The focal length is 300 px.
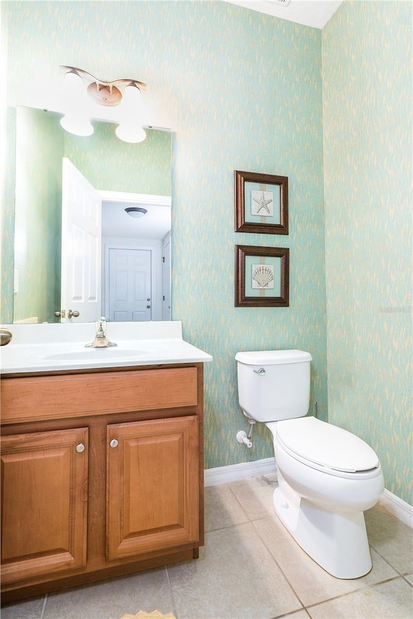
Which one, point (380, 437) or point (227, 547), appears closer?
point (227, 547)

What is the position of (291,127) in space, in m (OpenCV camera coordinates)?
(0.52, -1.12, 1.86)

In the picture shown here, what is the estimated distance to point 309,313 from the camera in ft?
6.22

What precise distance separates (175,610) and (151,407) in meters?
0.66

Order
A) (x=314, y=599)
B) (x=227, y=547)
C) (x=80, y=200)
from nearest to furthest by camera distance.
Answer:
(x=314, y=599), (x=227, y=547), (x=80, y=200)

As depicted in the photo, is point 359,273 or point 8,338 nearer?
point 8,338

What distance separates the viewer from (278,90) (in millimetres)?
1829

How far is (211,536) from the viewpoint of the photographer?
1319 mm

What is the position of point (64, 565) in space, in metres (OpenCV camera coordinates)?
(-0.47, 0.85, 1.00)

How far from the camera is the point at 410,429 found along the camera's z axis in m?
1.38

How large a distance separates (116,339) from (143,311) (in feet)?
0.65

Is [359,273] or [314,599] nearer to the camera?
[314,599]

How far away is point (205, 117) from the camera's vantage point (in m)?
1.70

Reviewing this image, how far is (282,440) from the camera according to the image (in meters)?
1.30

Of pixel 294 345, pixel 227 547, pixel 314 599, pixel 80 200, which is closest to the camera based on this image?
pixel 314 599

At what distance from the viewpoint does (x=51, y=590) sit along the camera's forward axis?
1.06 meters

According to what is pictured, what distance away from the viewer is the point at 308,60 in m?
1.90

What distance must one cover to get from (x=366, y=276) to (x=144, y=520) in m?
1.53

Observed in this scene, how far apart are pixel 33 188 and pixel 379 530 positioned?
2264 millimetres

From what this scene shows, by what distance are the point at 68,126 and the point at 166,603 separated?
2045mm

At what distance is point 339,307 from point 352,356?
30 cm

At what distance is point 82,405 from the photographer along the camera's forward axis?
1.02 meters

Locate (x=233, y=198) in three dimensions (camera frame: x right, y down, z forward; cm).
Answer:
(16, -65, 175)
